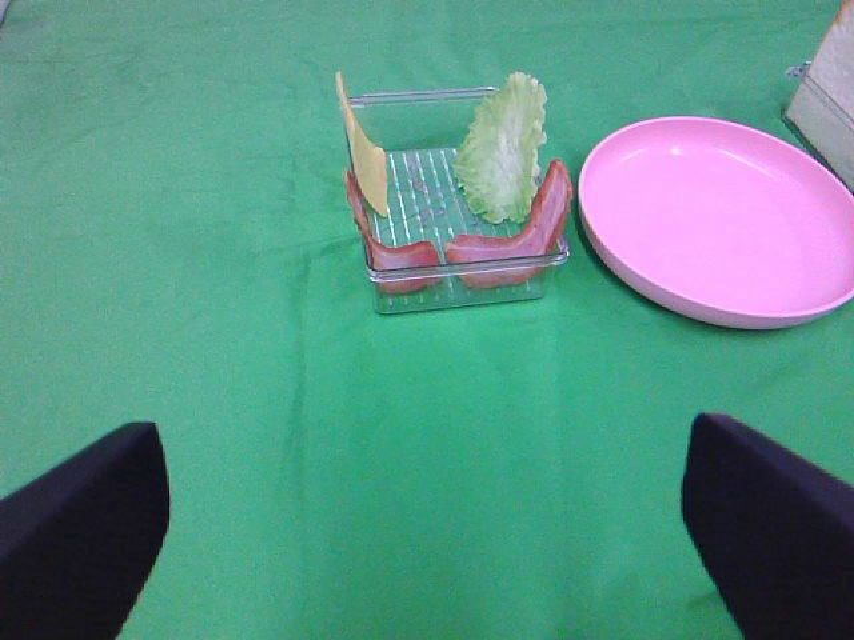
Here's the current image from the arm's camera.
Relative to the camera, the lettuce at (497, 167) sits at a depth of 19.4 inches.
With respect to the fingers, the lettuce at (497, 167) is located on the right.
